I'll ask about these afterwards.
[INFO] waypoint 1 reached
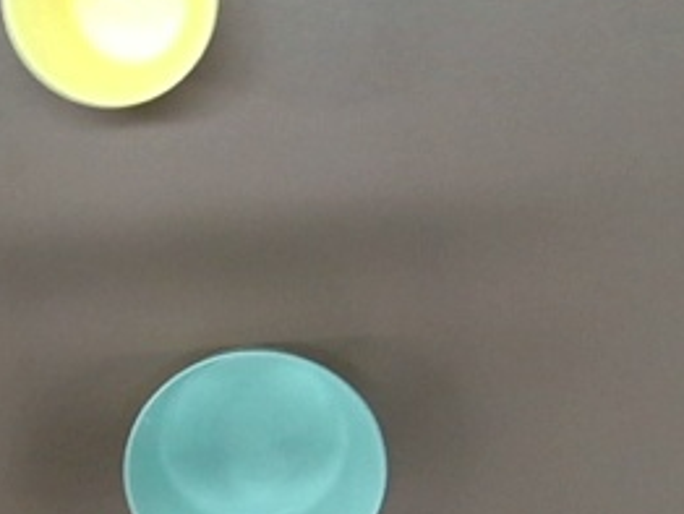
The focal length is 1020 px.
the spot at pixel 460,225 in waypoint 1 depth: 19.0 in
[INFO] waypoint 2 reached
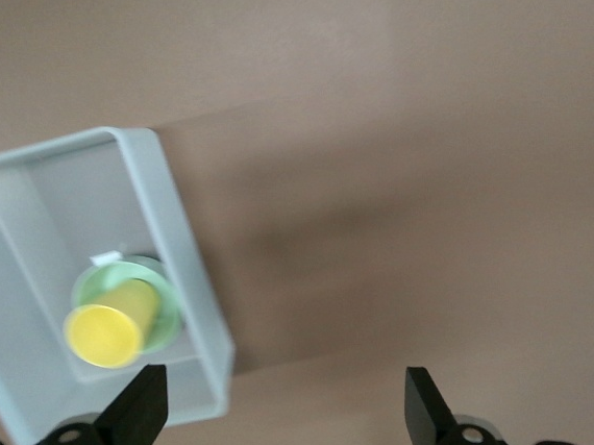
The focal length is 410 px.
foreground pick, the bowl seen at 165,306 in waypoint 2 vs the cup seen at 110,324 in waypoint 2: the cup
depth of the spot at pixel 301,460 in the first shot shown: 19.8 in
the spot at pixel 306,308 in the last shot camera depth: 20.6 in
